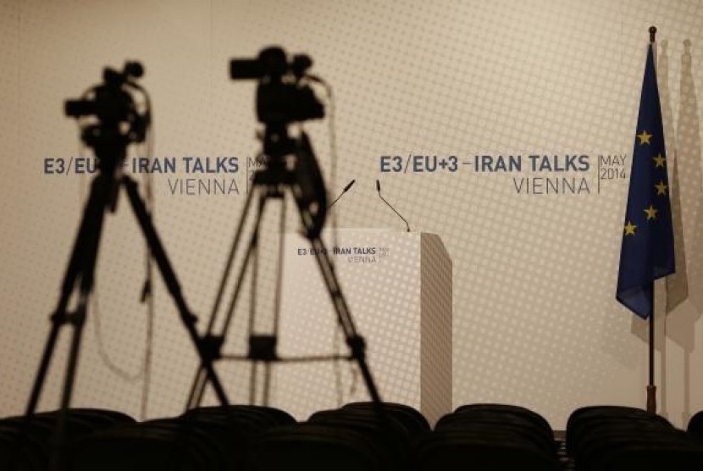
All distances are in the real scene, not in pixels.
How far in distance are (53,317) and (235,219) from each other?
6.82 m

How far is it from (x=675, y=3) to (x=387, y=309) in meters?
2.75

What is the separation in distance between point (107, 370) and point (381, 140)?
252 cm

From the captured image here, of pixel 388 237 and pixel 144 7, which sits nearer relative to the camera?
pixel 388 237

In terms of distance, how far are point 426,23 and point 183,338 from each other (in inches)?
105

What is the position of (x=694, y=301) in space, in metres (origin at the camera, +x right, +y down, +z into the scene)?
(2.07, 0.40, 11.56)

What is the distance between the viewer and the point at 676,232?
11.6 m

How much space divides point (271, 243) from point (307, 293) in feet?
5.68

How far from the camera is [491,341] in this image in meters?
12.1

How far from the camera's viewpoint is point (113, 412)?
7.45 meters

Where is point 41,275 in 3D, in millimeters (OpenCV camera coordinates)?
(-2154, 280, 13289)

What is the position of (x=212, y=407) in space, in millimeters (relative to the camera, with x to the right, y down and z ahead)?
(-548, 678, 7516)

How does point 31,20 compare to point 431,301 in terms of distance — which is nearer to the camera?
point 431,301

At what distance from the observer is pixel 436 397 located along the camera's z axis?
11.5m

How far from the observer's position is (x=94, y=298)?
13148 millimetres

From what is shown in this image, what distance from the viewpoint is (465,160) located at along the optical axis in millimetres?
12164

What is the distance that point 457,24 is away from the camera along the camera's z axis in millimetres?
12219

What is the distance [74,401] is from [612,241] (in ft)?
12.8

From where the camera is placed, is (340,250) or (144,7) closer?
(340,250)

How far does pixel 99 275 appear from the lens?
42.9 feet

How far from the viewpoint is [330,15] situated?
1256cm
